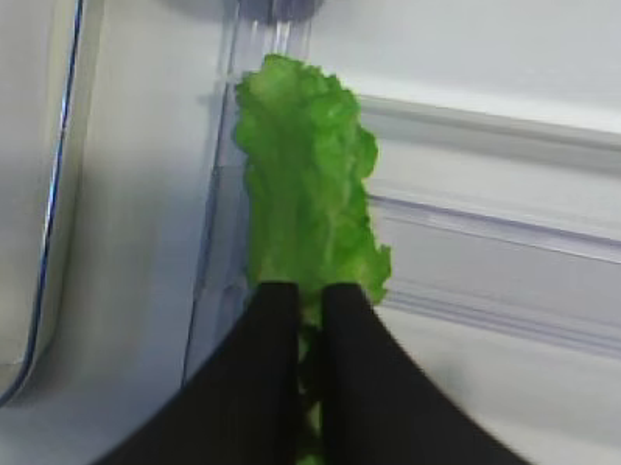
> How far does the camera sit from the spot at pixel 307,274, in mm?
Its depth is about 142 mm.
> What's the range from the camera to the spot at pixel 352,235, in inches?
Looks like 6 in.
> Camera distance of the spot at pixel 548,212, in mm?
It's roughly 224 mm from the lens.
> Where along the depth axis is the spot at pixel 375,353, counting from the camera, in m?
Estimated at 0.09 m.
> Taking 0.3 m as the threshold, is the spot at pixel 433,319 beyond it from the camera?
No.
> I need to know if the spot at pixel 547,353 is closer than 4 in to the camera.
No.
